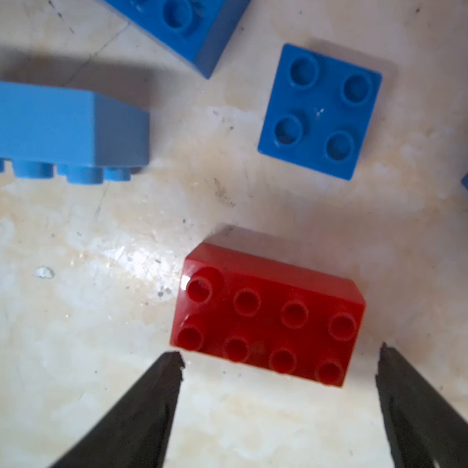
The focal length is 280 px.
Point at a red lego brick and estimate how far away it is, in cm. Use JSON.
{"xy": [269, 314], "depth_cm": 9.2}
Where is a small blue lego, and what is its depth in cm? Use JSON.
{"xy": [324, 94], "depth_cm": 8.6}
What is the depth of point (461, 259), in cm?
11.3
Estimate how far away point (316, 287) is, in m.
0.096
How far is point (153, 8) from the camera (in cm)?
8.5
